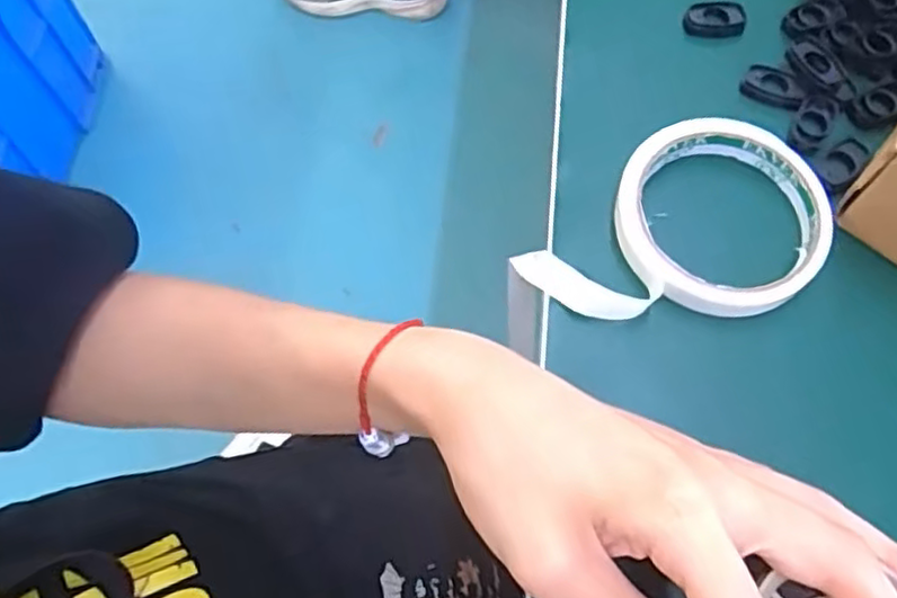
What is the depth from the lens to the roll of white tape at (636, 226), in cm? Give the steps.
Edges: (509, 260), (826, 260)
Physical size across the line of sight ≈ 13.8 cm
Size in the image = 826 - 509 = 317 px
Focal length ≈ 730 px
Depth = focal length × physical size / size in the image = 730 × 13.8 / 317 = 31.8 cm
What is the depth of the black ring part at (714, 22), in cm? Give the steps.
Edges: (681, 20), (746, 20)
Physical size across the line of sight ≈ 3.5 cm
Size in the image = 746 - 681 = 65 px
Depth = focal length × physical size / size in the image = 730 × 3.5 / 65 = 39.3 cm
